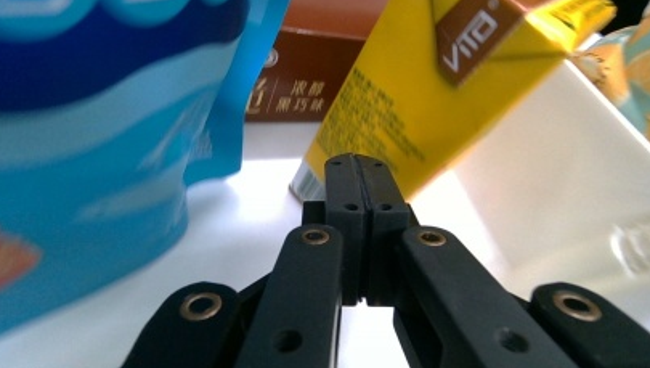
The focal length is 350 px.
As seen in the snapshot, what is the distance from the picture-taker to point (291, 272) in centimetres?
6.3

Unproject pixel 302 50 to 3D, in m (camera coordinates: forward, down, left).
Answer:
(0.144, -0.055, 0.009)

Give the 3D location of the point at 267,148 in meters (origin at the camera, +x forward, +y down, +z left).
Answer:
(0.167, -0.017, 0.028)

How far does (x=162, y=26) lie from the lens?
2.19 inches

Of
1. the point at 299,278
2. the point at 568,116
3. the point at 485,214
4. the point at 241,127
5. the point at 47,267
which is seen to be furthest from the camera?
the point at 485,214

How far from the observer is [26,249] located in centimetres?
7.2

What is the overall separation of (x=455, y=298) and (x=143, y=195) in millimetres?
70

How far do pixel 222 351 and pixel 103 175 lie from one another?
42 mm

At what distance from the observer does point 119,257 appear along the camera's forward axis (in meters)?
0.099

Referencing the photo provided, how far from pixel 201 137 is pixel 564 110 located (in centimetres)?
14.8

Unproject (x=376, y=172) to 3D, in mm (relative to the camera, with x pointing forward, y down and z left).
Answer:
(96, -3, -14)

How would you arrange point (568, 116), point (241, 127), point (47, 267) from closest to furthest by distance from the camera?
point (47, 267)
point (241, 127)
point (568, 116)

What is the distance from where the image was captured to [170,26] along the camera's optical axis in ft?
0.187

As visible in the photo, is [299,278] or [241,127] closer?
[299,278]

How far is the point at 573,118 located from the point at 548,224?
47mm

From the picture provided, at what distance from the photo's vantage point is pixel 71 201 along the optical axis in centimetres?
6.8

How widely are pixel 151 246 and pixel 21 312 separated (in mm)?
34

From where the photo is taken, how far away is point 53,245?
7.6 centimetres

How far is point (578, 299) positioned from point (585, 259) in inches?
3.87

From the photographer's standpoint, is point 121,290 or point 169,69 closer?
point 169,69

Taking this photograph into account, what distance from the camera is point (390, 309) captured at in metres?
0.140

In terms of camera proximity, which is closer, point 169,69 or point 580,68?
point 169,69

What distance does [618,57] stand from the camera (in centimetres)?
16.5
